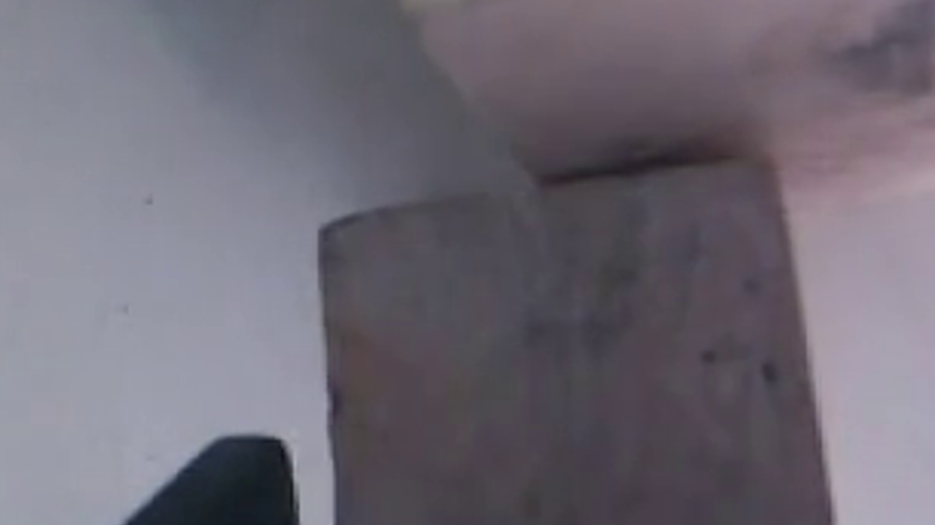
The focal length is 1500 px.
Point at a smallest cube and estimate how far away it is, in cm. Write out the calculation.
Location: (579, 468)
Opposite edges: (335, 463), (814, 409)
Size in pixels = √((814 − 335)² + (463 − 409)²) = 482 px
Physical size ≈ 3.8 cm
Depth = focal length × physical size ÷ size in pixels = 1500 × 3.8 ÷ 482 = 11.8 cm
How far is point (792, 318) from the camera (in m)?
0.117
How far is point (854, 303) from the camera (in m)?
0.157
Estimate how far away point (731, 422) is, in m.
0.115
